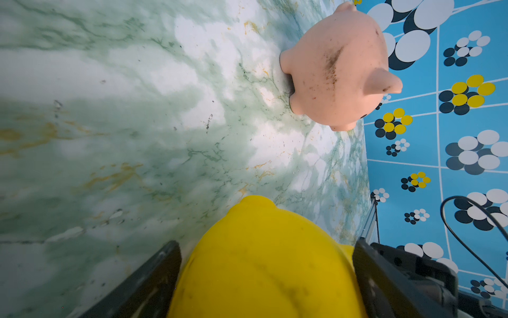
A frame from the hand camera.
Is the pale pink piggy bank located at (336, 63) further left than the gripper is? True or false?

false

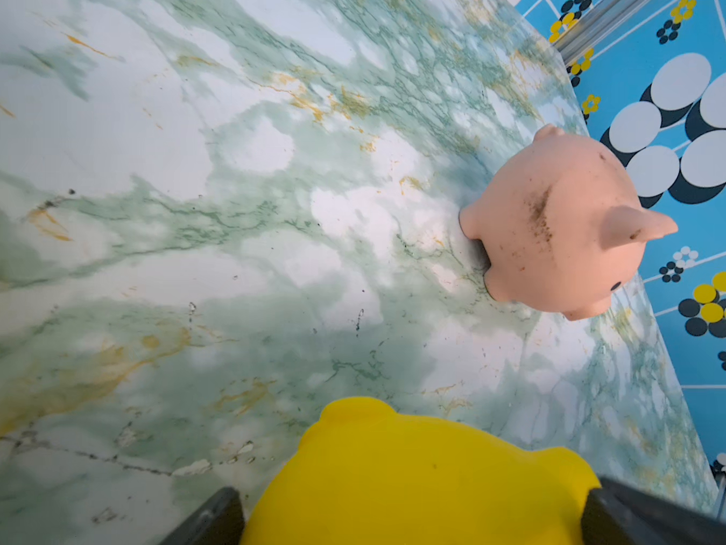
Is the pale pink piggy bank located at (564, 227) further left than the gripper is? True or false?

false

